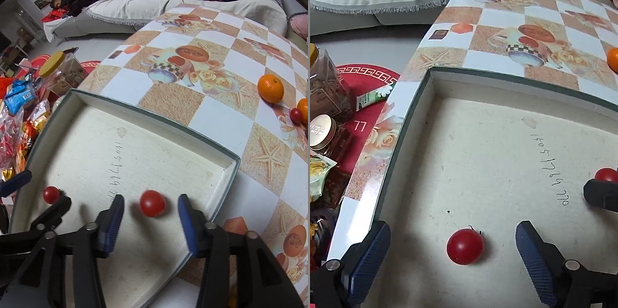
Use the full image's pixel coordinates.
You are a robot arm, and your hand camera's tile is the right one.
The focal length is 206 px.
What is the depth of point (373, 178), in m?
0.161
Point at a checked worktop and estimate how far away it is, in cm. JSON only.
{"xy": [567, 32], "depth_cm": 22.4}
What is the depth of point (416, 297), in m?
0.121
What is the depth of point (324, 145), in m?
0.333
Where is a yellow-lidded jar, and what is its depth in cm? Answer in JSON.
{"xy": [313, 81], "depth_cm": 29.3}
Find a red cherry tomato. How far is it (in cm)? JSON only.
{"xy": [465, 247], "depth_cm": 11.2}
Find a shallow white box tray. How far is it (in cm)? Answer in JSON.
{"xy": [517, 148], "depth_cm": 15.6}
